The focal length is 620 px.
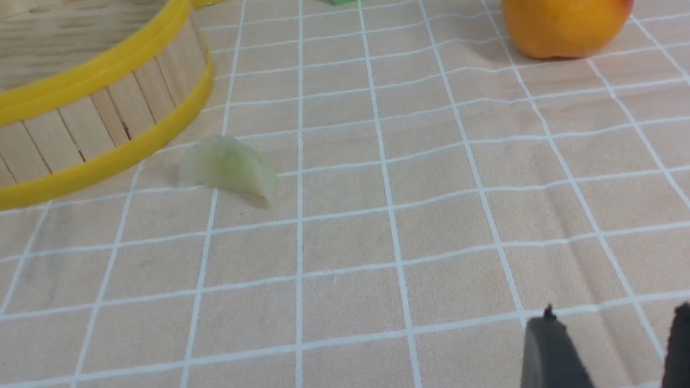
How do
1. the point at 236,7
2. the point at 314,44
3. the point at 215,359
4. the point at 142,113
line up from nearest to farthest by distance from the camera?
the point at 215,359
the point at 142,113
the point at 314,44
the point at 236,7

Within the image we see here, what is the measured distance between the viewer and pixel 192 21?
0.411 metres

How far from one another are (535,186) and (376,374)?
13.4cm

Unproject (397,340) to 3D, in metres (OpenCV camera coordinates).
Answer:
(0.022, 0.062, 0.259)

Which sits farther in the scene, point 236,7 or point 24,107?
point 236,7

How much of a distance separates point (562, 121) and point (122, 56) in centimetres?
25.1

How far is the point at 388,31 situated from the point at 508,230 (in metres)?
0.221

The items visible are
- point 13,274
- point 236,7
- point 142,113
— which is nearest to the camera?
point 13,274

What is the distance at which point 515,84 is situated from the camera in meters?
0.387

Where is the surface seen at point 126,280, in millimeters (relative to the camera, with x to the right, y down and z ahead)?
(-108, 43, 310)

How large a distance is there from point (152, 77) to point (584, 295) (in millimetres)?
268

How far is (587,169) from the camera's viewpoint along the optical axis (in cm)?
32.0

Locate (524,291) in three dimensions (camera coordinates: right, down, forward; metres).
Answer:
(0.079, 0.043, 0.268)

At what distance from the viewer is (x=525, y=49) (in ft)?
1.310

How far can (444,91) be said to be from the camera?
392 millimetres

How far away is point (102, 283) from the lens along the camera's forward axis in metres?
0.310

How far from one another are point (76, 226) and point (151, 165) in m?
0.057

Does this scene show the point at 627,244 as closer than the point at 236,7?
Yes

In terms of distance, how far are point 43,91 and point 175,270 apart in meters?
0.119

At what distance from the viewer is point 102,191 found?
366mm

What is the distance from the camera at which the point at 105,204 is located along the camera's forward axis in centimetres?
35.6

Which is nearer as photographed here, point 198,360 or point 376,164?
point 198,360

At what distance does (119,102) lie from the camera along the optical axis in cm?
35.9
